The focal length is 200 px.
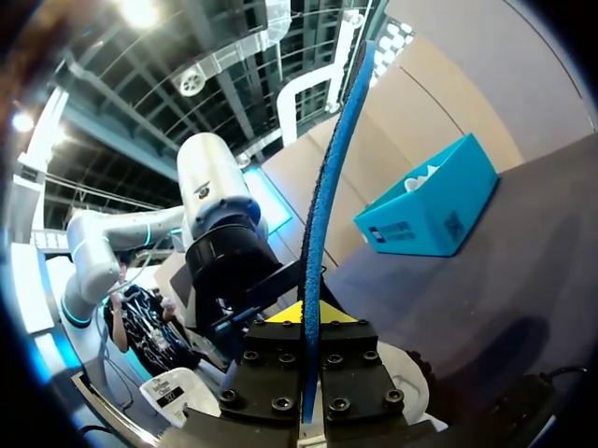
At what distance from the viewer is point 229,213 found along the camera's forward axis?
0.670 ft

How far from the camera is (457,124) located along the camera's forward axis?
1386 mm

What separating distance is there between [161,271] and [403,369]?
3089mm

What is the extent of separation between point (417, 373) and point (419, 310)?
7.17 inches

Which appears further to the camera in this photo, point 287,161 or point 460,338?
point 287,161

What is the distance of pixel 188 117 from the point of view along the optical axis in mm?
3361

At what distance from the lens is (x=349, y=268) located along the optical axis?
716 mm

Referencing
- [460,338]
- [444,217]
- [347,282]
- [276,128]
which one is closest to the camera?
[460,338]

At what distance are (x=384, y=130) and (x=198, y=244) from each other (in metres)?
2.481

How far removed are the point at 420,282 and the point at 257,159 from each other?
628.2cm

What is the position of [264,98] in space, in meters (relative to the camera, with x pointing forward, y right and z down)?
(4.139, -1.220, -3.371)

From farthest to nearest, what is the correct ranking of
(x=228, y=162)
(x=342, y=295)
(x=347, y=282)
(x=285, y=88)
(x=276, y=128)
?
(x=276, y=128), (x=285, y=88), (x=347, y=282), (x=342, y=295), (x=228, y=162)

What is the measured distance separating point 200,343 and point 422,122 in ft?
12.135

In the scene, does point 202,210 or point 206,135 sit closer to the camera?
point 202,210

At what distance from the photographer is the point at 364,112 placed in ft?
6.798

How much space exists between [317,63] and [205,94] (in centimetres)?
271.7

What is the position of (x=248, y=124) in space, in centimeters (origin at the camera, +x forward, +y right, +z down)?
(461.8, -175.3, -286.4)

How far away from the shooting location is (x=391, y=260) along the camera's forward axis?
0.489m

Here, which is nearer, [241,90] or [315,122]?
[241,90]

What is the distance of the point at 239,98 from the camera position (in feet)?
11.841

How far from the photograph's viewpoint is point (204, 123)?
3.878m

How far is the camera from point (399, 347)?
20.8cm

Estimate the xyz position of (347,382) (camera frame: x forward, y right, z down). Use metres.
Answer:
(0.053, 0.012, 0.054)
